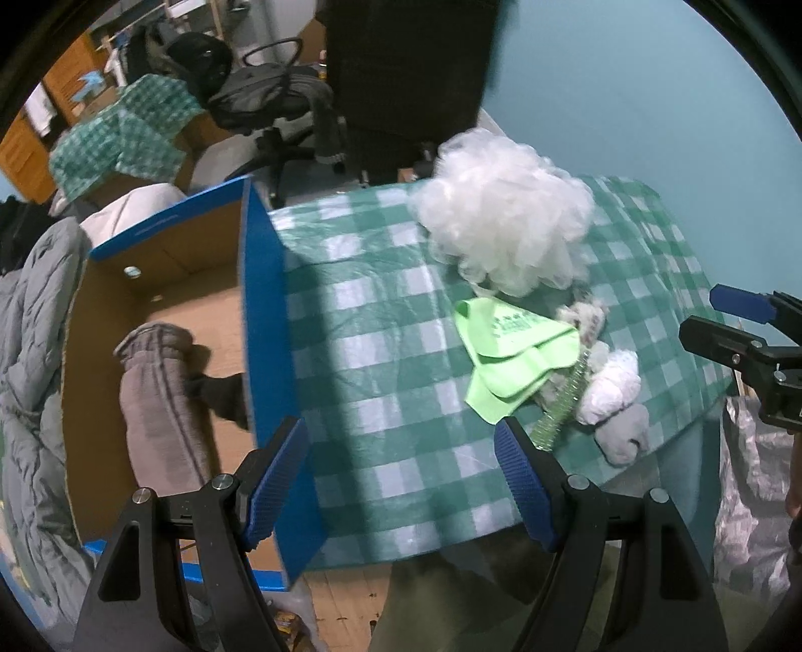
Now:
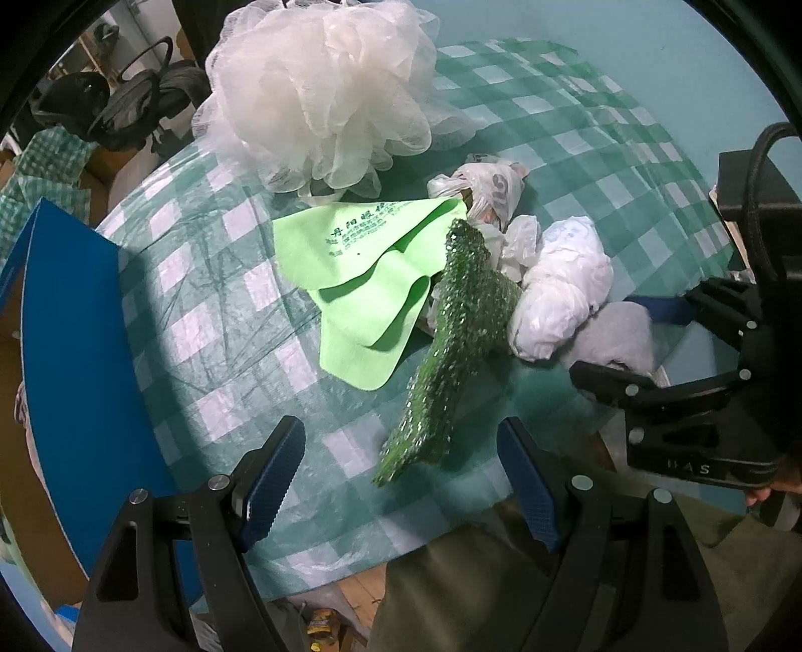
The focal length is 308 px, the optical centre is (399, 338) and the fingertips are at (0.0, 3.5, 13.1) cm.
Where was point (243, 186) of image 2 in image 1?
[422, 253]
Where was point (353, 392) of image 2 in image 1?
[482, 423]
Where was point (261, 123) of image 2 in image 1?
[477, 235]
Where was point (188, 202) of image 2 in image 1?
[369, 243]
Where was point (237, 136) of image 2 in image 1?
[452, 231]
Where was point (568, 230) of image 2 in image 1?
[623, 357]
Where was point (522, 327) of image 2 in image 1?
[586, 402]
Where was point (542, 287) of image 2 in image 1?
[601, 383]
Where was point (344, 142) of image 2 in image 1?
[528, 273]
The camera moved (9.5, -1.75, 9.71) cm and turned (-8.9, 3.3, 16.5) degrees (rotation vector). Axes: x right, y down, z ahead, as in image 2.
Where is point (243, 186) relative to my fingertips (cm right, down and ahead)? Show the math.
Match in image 1: (422, 253)
Lens distortion: too large to triangulate
Depth ≈ 19.6 cm
Right of the camera ≈ -12.1 cm
Down from the camera ≈ -11.7 cm
From the fingertips = (right, down, depth) − fingertips = (-12.1, -11.7, 19.6) − (0.0, 3.5, 13.1) = (-12.1, -15.2, 6.5) cm
Between the fingers? no
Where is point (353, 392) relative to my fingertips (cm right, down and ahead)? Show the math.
Match in image 1: (482, 423)
Lens distortion: small
Corrected for the turn = (482, 423) rotated by (8.9, -3.3, -16.5) degrees = (475, 350)
Shift in x = 475 − 353 = 122 px
Pixels from centre = 475 − 399 = 76 px
Depth = (focal length × move right − pixels from centre × move ahead) / shift = (308 × 9.5 − 76 × 9.71) / 122 = (2926 − 737.96) / 122 = 2188.04 / 122 = 17.9 cm
Right of the camera = (x − centre x) × depth / focal length = (353 − 399) × 17.9 / 308 = -2.7 cm
Down from the camera = (y − centre y) × depth / focal length = (392 − 338) × 17.9 / 308 = 3.1 cm
From the fingertips = (right, down, depth) − fingertips = (-2.7, 3.1, 17.9) − (0.0, 3.5, 13.1) = (-2.7, -0.4, 4.8) cm
Between the fingers? no
